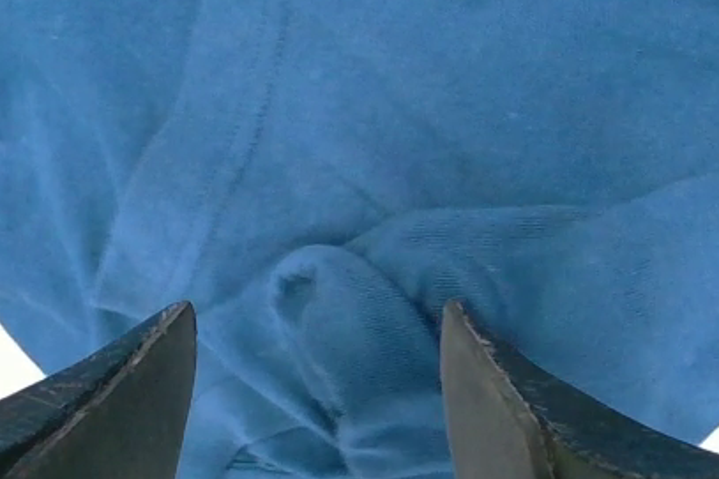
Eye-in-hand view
The blue cloth @ column 318, row 78 is at a depth of 174 millimetres.
